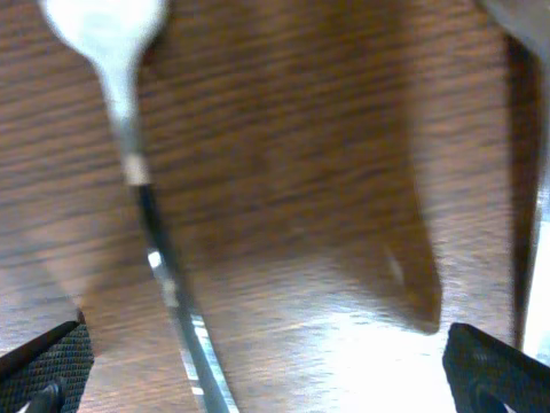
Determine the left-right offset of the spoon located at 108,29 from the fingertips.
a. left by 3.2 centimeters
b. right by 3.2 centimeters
a.

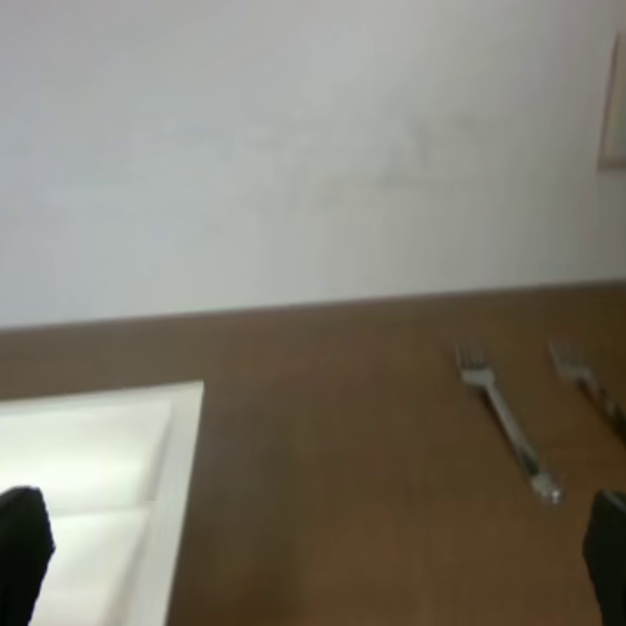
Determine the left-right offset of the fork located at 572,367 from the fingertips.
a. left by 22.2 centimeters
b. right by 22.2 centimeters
b.

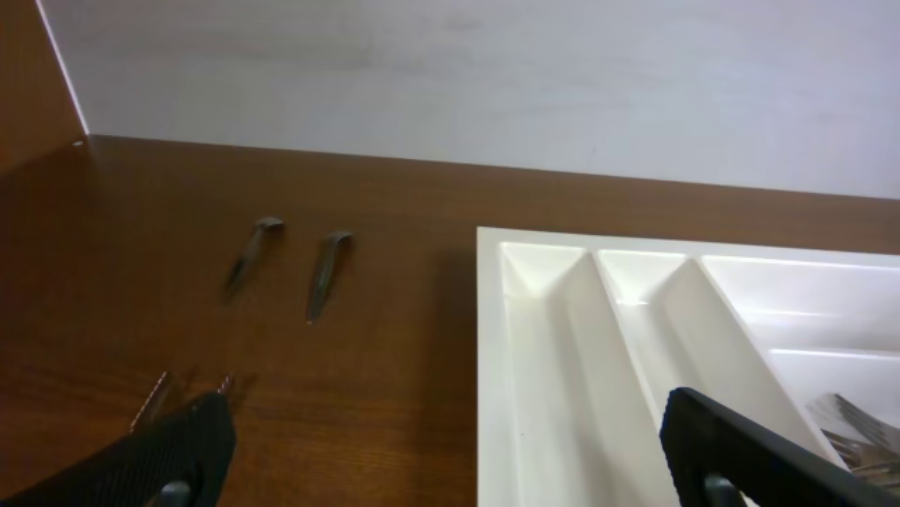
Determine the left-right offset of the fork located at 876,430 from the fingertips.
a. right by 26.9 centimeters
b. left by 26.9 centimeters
a.

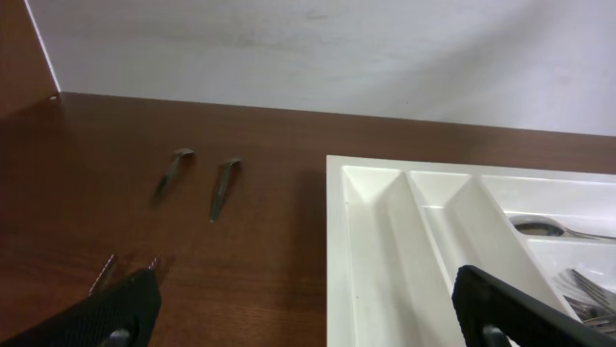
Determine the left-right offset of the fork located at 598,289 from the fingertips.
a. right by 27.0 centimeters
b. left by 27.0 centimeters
a.

